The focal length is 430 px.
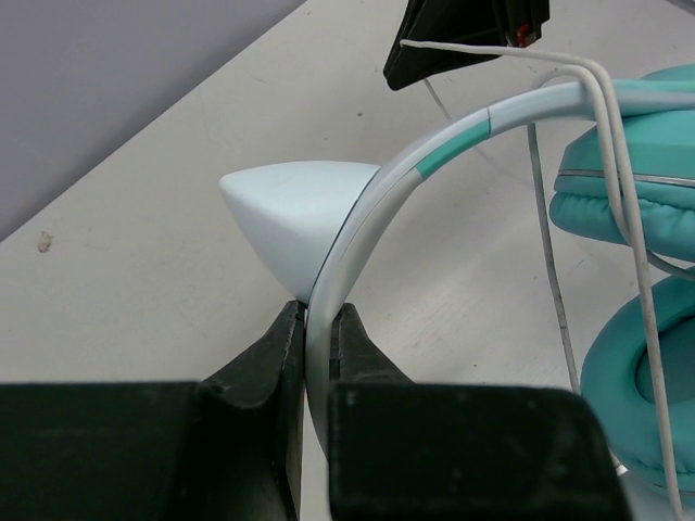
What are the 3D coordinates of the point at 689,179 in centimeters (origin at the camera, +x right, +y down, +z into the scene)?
(8.8, -2.1, 10.6)

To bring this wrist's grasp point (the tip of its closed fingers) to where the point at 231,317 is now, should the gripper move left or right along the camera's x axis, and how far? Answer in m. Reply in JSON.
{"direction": "left", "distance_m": 0.124}

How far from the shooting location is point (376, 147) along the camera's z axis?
21.68 inches

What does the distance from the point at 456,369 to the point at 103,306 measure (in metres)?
0.441

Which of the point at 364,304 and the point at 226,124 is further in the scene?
the point at 226,124

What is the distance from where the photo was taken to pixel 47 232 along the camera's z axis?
1.949ft

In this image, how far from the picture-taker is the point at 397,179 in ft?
0.380

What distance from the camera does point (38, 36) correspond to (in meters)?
0.471

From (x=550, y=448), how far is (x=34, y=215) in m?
0.750

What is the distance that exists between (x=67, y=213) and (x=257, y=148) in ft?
0.944

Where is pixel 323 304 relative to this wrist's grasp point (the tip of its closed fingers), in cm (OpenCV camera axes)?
(0.1, -0.5, -2.5)

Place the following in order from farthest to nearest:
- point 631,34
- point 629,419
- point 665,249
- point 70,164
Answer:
1. point 70,164
2. point 631,34
3. point 629,419
4. point 665,249

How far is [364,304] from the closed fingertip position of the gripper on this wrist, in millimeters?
344

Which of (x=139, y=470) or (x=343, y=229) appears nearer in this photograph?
(x=139, y=470)

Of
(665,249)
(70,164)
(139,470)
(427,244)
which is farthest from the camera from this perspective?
(70,164)

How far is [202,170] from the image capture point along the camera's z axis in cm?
58.3

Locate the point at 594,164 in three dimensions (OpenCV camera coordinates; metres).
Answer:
(0.075, -0.029, 0.124)

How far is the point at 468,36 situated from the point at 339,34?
1.313ft

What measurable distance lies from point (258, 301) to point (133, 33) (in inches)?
14.74

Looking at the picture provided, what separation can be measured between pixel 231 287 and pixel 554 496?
1.690 ft

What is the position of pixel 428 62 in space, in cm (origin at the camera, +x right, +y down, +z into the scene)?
(6.1, -14.0, 29.2)

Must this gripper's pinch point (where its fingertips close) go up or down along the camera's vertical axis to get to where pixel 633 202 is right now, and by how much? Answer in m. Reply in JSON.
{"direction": "up", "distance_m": 0.033}

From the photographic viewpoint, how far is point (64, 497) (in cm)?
3.1

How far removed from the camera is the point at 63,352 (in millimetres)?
534

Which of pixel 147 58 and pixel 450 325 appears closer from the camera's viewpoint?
pixel 450 325

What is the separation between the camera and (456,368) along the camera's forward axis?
45.3cm

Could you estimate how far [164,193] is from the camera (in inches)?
22.90
